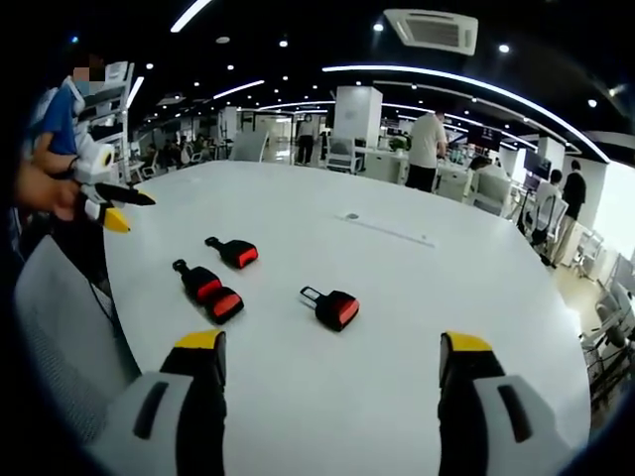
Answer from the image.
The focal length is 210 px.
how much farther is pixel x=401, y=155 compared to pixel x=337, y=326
2.821 m
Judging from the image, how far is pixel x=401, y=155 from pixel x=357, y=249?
3.223 m
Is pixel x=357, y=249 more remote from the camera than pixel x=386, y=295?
Yes
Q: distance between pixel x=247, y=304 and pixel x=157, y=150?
6.293 m
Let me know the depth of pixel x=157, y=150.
3.868 m
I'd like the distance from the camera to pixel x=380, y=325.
0.271 m
